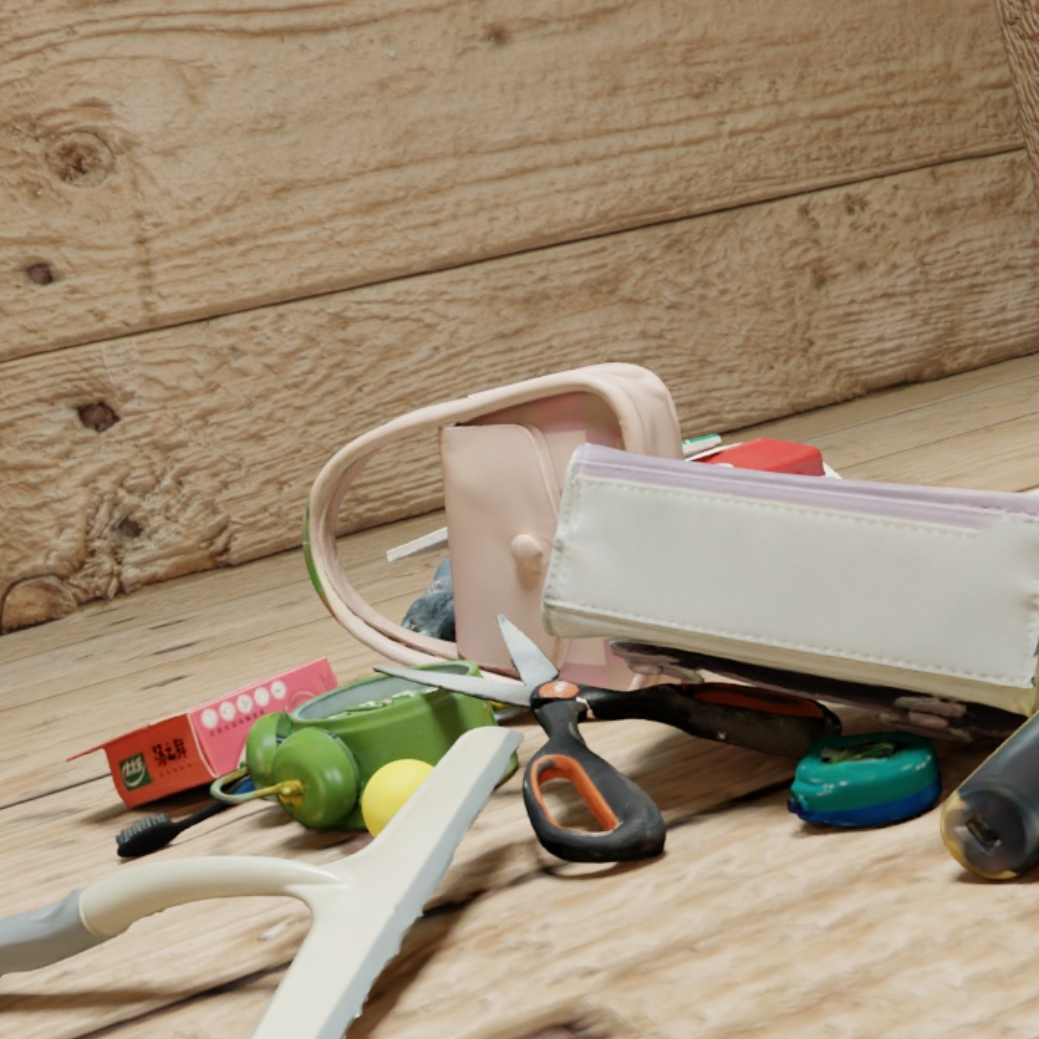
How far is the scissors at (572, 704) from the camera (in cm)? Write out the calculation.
Edges: (379, 669), (839, 728)
Physical size parallel to the image plane ~ 20.8 cm
Size in pixels = sqrt((839 - 379)**2 + (728 - 669)**2) = 464 px
Focal length ~ 1350 px
Distance from the camera = focal length * physical size / size in pixels = 1350 * 20.8 / 464 = 60.5 cm
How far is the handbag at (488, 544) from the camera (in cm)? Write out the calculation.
Edges: (330, 458), (681, 458)
Physical size parallel to the image plane ~ 20.5 cm
Size in pixels = 681 - 330 = 351 px
Distance from the camera = focal length * physical size / size in pixels = 1350 * 20.5 / 351 = 78.8 cm
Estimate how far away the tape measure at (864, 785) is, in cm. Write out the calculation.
Edges: (789, 789), (940, 778)
Physical size parallel to the image plane ~ 5.8 cm
Size in pixels = sqrt((940 - 789)**2 + (789 - 778)**2) = 151 px
Distance from the camera = focal length * physical size / size in pixels = 1350 * 5.8 / 151 = 51.9 cm
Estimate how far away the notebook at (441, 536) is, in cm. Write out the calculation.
Edges: (385, 553), (722, 439)
Physical size parallel to the image plane ~ 25.5 cm
Size in pixels = sqrt((722 - 385)**2 + (553 - 439)**2) = 356 px
Distance from the camera = focal length * physical size / size in pixels = 1350 * 25.5 / 356 = 96.7 cm
